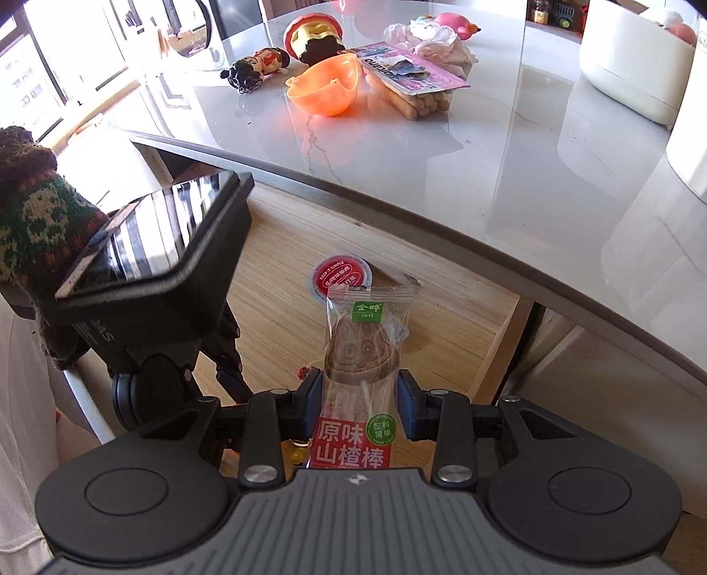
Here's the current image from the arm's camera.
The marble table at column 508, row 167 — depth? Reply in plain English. I'd estimate 15.9 centimeters.
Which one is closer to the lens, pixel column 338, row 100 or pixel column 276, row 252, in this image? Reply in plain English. Pretty sure it's pixel column 338, row 100.
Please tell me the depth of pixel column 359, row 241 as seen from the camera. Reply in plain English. 30.4 centimeters, roughly.
